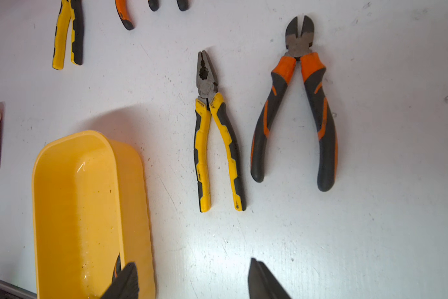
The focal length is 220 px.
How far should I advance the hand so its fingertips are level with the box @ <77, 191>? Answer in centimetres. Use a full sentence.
The approach-axis offset between the TCP and the box @ <77, 191> is 22.8 cm.

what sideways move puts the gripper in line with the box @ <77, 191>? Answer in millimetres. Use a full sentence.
Measured sideways from the fingers, the position of the box @ <77, 191> is 201 mm to the left.

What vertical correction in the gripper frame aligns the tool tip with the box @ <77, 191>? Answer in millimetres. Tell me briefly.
It's 128 mm down in the gripper's frame.

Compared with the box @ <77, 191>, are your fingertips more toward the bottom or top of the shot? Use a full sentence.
The fingertips are closer to the bottom edge than the box @ <77, 191>.

